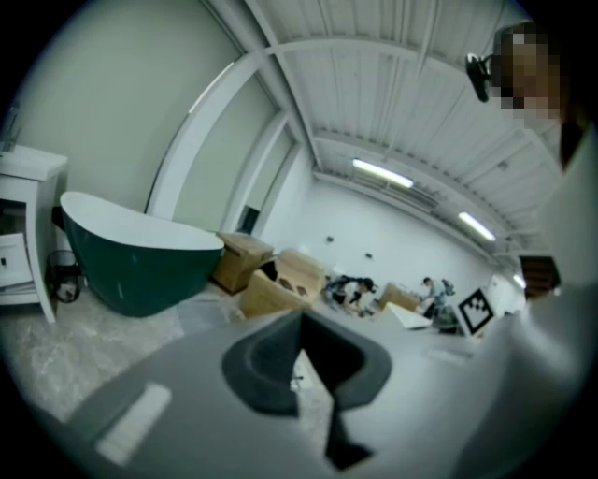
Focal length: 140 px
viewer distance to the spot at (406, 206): 2950 mm
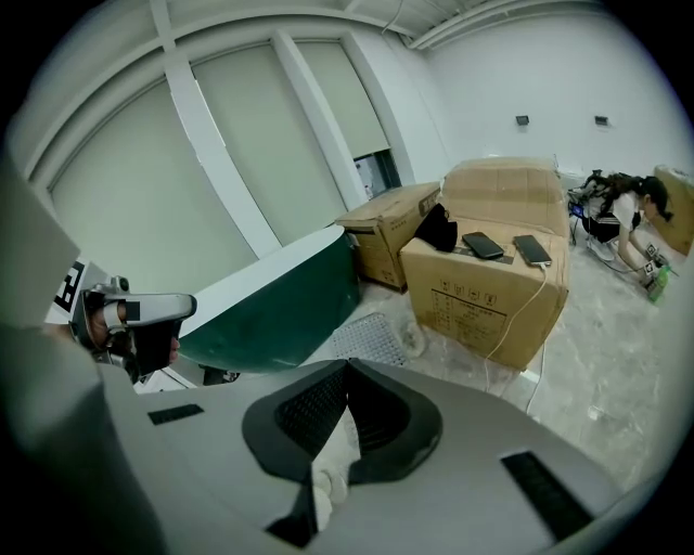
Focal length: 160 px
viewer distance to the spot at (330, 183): 1411 mm
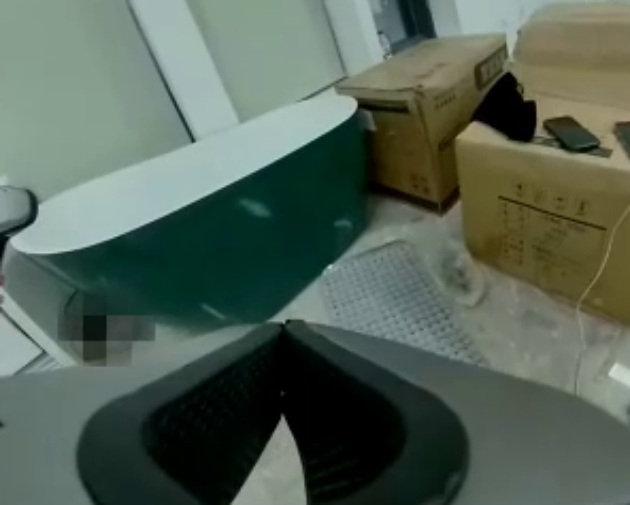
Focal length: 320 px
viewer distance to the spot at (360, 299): 1110 mm
